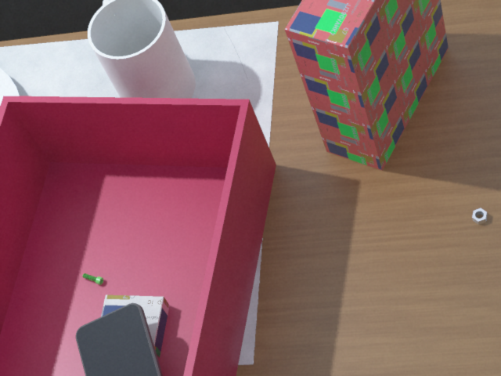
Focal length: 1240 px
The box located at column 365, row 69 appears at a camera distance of 113 centimeters.
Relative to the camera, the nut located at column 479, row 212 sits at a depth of 120 centimeters.
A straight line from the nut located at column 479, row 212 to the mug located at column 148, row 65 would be 37 centimeters long.
